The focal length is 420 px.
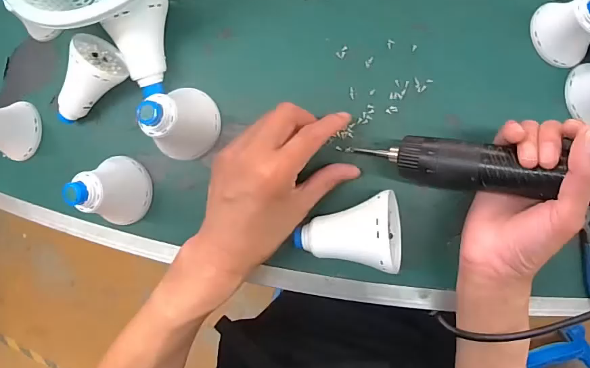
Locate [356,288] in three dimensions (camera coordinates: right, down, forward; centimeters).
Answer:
(5.3, 9.2, 35.6)

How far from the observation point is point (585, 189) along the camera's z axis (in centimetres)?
21.3

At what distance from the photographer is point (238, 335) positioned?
17.60 inches

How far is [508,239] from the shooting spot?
0.821 ft

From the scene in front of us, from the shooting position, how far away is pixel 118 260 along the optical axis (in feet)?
4.053

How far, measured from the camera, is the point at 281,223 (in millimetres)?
307

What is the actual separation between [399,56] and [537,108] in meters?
0.140

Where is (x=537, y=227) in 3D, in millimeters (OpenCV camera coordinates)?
(153, 32, 232)

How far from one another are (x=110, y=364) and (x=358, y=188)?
0.274 m

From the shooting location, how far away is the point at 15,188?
0.396m

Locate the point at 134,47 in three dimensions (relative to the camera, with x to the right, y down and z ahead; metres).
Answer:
(-0.140, -0.116, 0.329)

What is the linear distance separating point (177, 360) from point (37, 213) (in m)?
0.212

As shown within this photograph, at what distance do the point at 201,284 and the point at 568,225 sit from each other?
0.853 ft

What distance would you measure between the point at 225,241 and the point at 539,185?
0.224 meters

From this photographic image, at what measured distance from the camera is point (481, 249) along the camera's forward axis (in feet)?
0.879

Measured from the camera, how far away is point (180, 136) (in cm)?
35.7

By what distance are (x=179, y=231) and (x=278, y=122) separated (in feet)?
0.487

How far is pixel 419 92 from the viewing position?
1.125 feet
